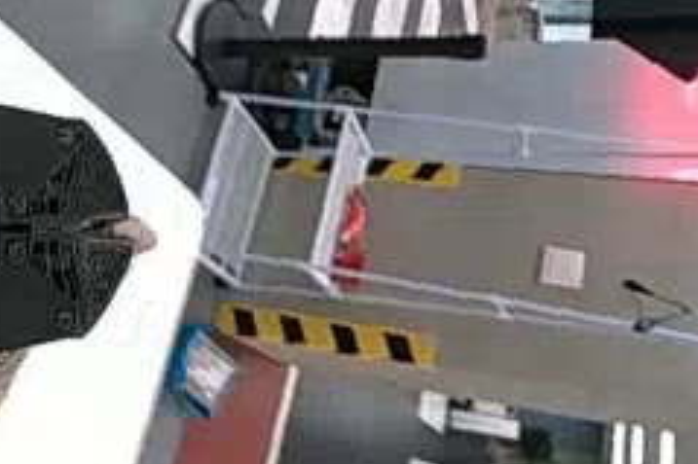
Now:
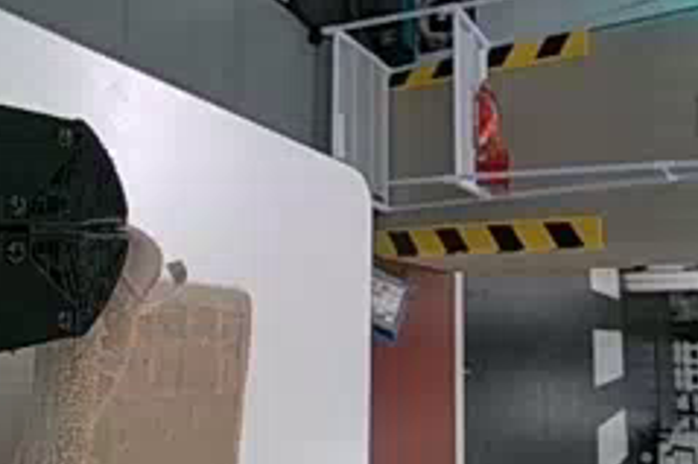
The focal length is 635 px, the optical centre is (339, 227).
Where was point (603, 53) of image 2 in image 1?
[468, 190]
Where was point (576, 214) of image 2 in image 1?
[415, 330]
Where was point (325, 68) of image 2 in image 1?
[212, 131]
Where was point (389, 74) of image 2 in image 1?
[274, 156]
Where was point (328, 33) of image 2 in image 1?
[224, 99]
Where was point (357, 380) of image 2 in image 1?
[135, 412]
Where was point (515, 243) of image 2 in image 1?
[352, 346]
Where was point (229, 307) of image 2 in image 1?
hidden
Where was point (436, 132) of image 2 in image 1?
[304, 222]
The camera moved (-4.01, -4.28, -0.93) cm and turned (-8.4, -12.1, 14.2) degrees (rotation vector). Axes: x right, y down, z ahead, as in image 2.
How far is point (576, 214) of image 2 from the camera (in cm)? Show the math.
In image 1: (415, 330)
Lens distortion: small
Without the rotation = (415, 330) rotated by (8.4, 12.1, -14.2) degrees = (567, 200)
Disparity in y = 200 - 214 = -14 px
Pixels from centre = 200 - 227 = -27 px
Depth = (focal length * move down - pixels from centre * move ahead) / disparity = (635 * (-4.28) - (-27) * (-0.93)) / (-14) = (-2717.8 - 25.11) / (-14) = -2742.91 / (-14) = 195.9 cm
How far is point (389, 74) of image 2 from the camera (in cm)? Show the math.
In image 1: (274, 156)
Lens distortion: small
Without the rotation = (274, 156) rotated by (8.4, 12.1, -14.2) degrees = (380, 62)
Disparity in y = 62 - 74 = -12 px
Pixels from centre = 62 - 227 = -165 px
Depth = (focal length * move down - pixels from centre * move ahead) / disparity = (635 * (-4.28) - (-165) * (-0.93)) / (-12) = (-2717.8 - 153.45) / (-12) = -2871.25 / (-12) = 239.3 cm
